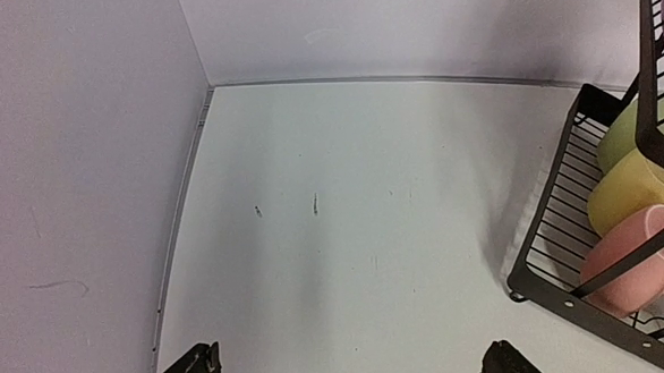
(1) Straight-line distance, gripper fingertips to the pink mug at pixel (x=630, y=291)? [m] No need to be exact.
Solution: The gap is 0.30 meters.
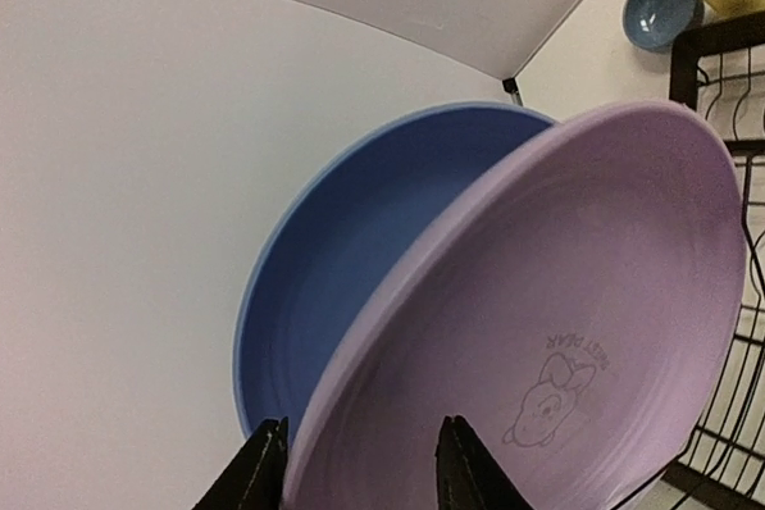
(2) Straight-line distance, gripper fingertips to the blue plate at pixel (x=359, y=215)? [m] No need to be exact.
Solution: The gap is 0.08 meters.
